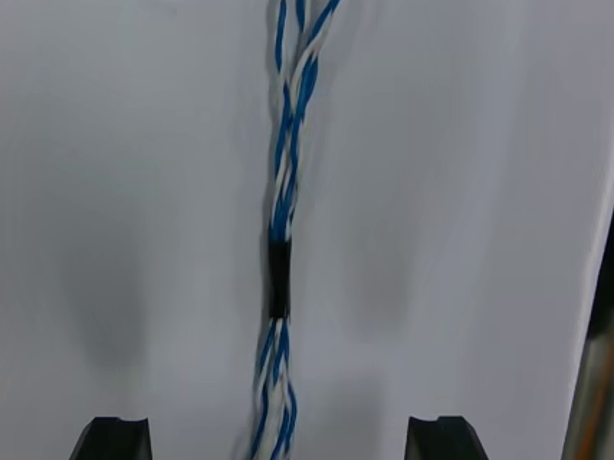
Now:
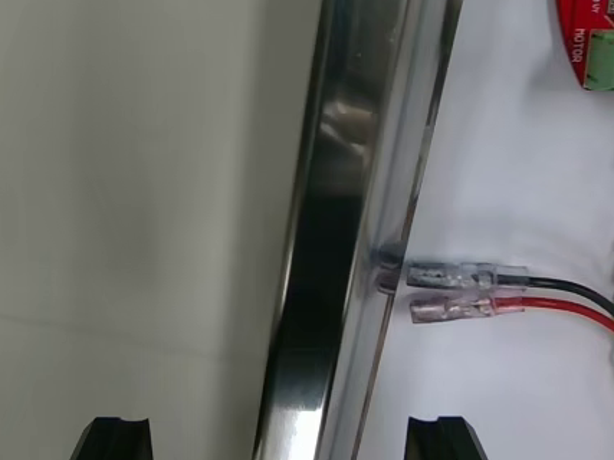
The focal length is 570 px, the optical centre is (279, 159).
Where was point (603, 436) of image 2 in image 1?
out of view
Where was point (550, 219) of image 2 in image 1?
out of view
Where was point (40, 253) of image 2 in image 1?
out of view
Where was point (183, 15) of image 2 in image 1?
out of view
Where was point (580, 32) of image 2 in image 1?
out of view
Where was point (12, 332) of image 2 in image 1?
out of view
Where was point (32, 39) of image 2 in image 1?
out of view
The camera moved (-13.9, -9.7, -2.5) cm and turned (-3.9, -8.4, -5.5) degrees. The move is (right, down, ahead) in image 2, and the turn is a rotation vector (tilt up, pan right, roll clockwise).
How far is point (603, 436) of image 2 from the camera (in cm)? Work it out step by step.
In image 1: out of view, so can't triangulate
Depth ≈ 12.8 cm
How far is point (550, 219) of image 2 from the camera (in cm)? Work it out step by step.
In image 1: out of view, so can't triangulate
Depth ≈ 11.2 cm
